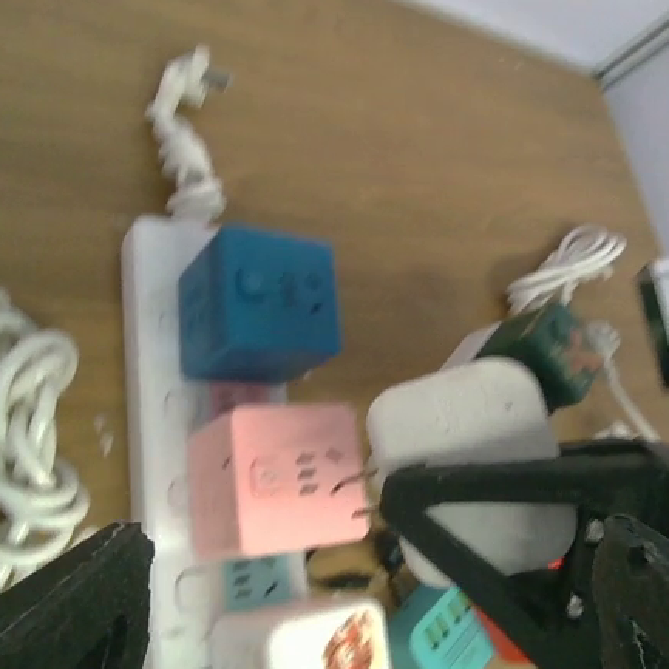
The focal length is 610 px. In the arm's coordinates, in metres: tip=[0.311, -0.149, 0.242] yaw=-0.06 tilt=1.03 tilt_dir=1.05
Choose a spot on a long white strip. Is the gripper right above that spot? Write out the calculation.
Long white strip: pixel (155, 382)
Going straight down, the gripper lands at: (66, 597)
Error right in the image ≈ 0.017 m
Error up in the image ≈ 0.095 m
Image right, in the arm's axes = (cos(yaw), sin(yaw)) = (cos(-0.06), sin(-0.06)) = (0.998, -0.060)
Image up, in the arm's axes = (-sin(yaw), cos(yaw)) = (0.060, 0.998)
Move = error right · image right + error up · image up = 0.017 · (0.998, -0.060) + 0.095 · (0.060, 0.998) = (0.023, 0.094) m
Goal = tip + move = (0.311, -0.149) + (0.023, 0.094) = (0.334, -0.055) m
Length of the move = √(0.023² + 0.094²) = 0.097 m
Lined up (within 0.02 m)? 0.097 ≥ 0.02, so no
